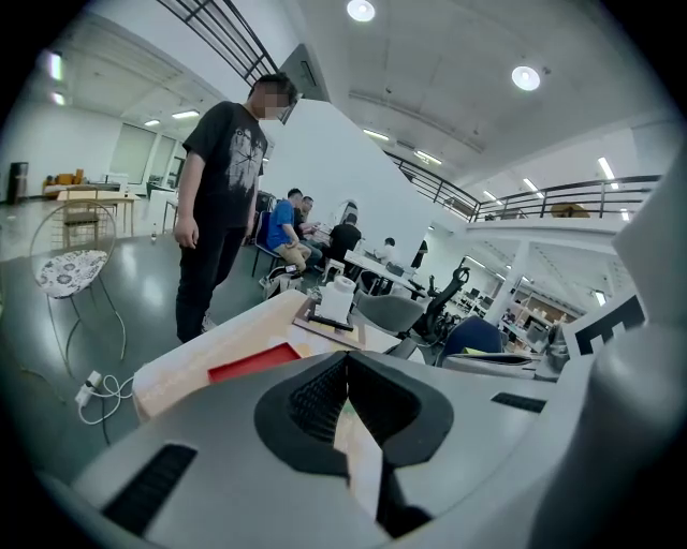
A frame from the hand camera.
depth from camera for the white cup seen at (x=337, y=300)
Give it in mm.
Approx. 499mm
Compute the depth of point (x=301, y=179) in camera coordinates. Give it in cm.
Approx. 306.4cm
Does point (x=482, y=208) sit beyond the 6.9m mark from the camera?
No
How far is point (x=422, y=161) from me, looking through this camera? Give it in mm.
Approx. 4118mm
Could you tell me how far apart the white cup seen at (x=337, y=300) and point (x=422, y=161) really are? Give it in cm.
Approx. 558.6cm
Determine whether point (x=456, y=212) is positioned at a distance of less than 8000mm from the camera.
Yes
